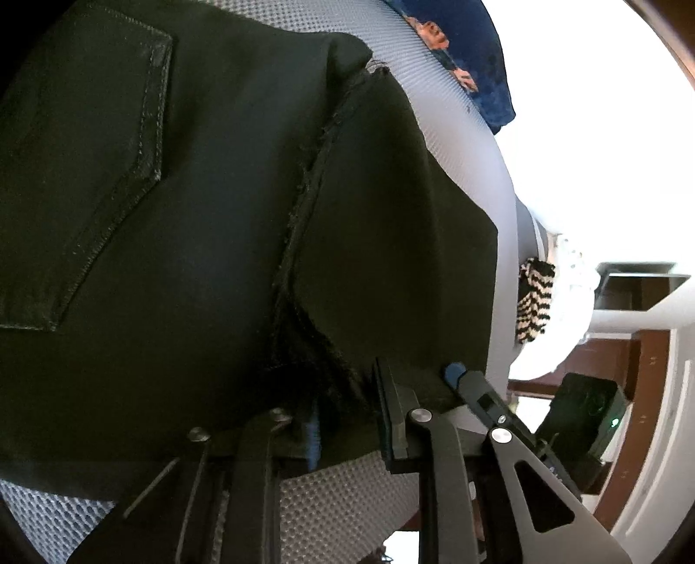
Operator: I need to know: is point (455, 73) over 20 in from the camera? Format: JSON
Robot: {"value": false}
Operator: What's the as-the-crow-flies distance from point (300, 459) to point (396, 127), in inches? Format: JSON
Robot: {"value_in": 7.7}
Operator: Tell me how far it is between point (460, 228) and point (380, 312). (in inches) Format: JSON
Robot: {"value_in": 5.9}
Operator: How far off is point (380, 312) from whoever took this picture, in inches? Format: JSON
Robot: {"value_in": 7.0}
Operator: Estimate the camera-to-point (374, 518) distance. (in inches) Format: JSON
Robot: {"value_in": 7.5}
